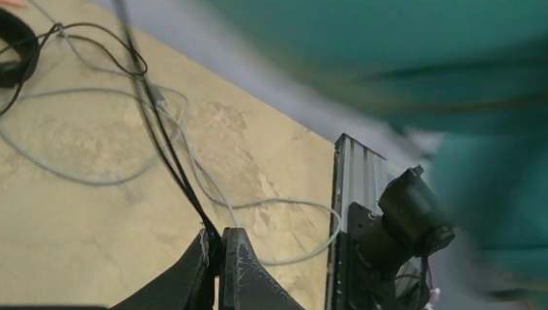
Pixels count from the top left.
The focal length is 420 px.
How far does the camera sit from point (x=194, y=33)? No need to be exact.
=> That's 0.73 m.
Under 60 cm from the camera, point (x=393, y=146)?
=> No.
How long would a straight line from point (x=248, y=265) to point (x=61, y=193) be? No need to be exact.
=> Looks like 0.35 m.
